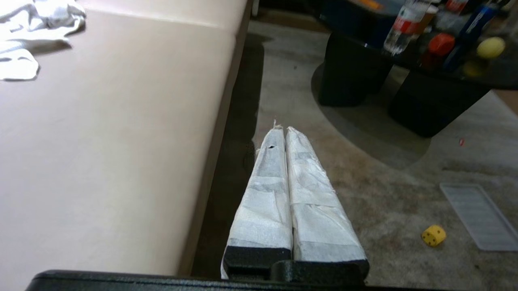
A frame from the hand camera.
Would a 3.5 centimeters slot accommodate the yellow die at (433,235) widthwise? (Y/N)
N

Guess how far the counter at (498,76) is from the lens. I need it in centimetres. Number only.
79.5

How far does the lid at (475,214) lie from the point of view of this shot in centimetres? Number only.
97.1

